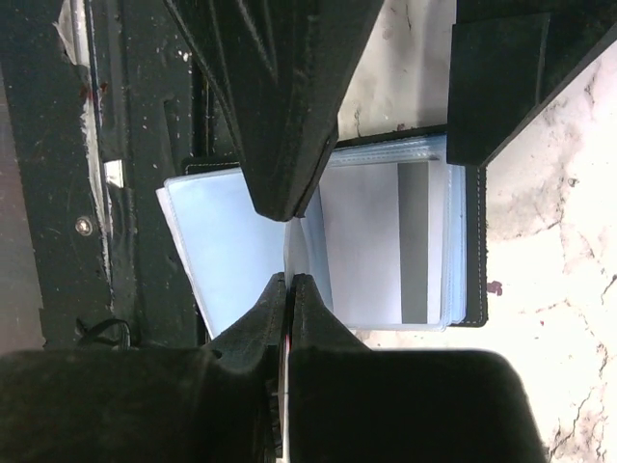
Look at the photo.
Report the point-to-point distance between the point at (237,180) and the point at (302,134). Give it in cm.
About 11.0 cm
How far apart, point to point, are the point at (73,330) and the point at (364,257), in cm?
About 22.2 cm
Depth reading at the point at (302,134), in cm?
About 6.6 cm
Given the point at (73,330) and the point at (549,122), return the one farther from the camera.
The point at (73,330)
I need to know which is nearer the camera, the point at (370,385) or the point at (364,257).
The point at (370,385)
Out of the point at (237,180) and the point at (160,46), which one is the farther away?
The point at (160,46)
